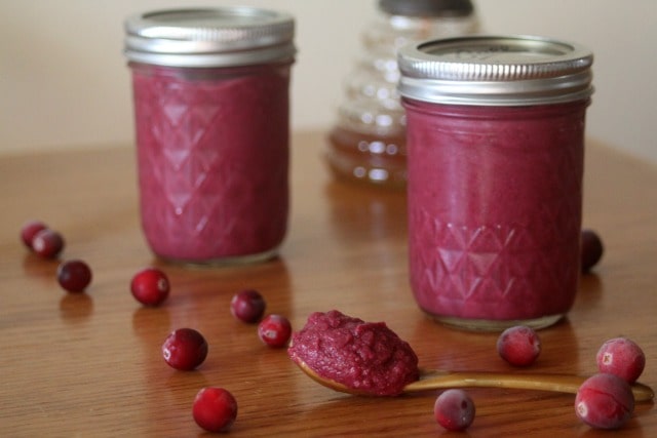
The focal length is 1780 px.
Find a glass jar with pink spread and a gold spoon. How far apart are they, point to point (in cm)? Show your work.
Glass jar with pink spread: at (495, 177), depth ≈ 65.2 cm
Gold spoon: at (482, 381), depth ≈ 60.9 cm
Offset in the image plane ≈ 7.1 cm
Depth offset = 65.2 − 60.9 = 4.3 cm
Straight-line distance = √(offset in the image plane² + depth offset²) = √(7.1² + 4.3²) = 8.3 cm
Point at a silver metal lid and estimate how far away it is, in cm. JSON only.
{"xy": [495, 71], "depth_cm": 63.6}
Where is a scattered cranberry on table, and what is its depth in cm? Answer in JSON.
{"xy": [605, 401], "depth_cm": 57.6}
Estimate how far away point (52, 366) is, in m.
0.644
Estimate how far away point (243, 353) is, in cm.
65.8
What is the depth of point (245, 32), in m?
0.732
